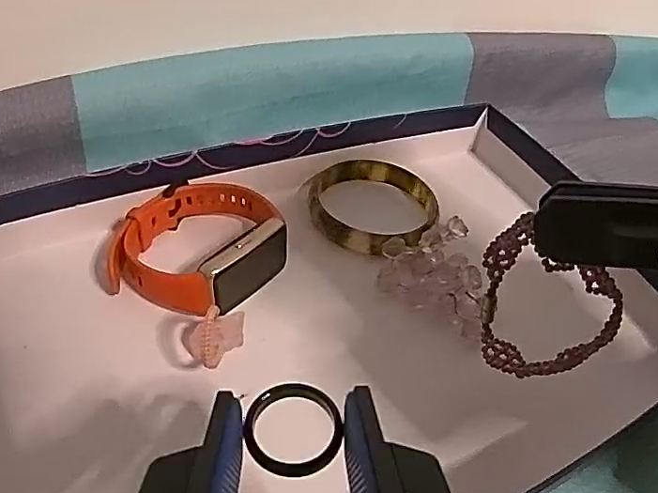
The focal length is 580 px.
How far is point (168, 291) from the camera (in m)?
0.212
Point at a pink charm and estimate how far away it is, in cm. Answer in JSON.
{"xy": [209, 337], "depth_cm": 20.3}
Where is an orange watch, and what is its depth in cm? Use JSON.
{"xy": [230, 274], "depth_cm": 21.2}
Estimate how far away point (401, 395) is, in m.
0.200
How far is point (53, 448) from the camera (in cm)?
17.4
